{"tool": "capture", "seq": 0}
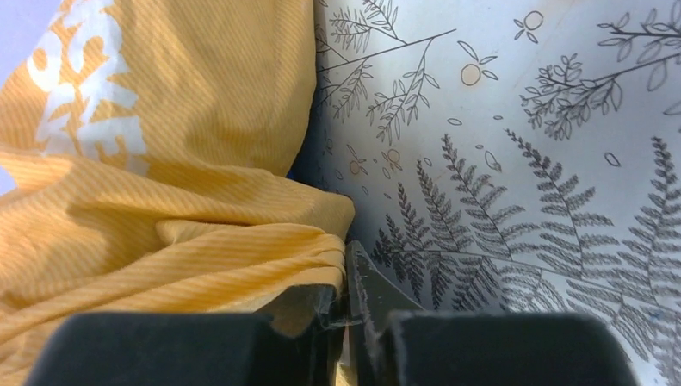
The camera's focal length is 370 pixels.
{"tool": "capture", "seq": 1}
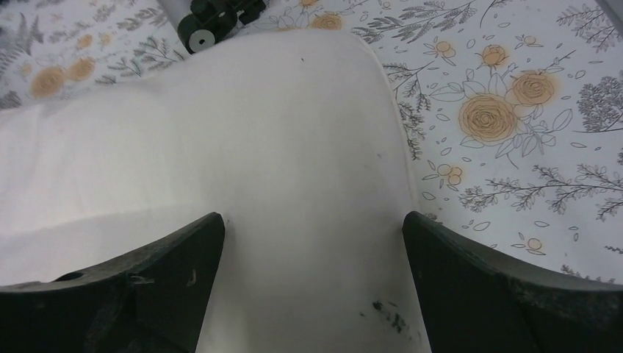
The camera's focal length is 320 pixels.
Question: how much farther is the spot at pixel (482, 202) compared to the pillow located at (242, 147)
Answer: 49 millimeters

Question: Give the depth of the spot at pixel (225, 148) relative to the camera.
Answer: 166 millimeters

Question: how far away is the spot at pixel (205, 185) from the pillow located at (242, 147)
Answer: 27 millimeters

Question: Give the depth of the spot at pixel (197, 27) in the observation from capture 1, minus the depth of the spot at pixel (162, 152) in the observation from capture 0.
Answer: 132 millimeters

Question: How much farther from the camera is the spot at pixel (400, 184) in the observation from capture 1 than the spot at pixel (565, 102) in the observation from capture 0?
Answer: 46 millimeters

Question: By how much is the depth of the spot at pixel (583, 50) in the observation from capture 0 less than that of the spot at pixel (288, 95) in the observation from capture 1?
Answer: 64 millimeters

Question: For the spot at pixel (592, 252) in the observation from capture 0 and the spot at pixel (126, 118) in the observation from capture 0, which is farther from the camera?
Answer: the spot at pixel (126, 118) in the observation from capture 0

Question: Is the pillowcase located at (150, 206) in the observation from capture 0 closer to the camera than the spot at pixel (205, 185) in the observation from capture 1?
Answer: yes

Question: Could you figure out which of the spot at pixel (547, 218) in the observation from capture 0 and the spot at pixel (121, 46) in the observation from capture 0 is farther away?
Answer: the spot at pixel (121, 46) in the observation from capture 0

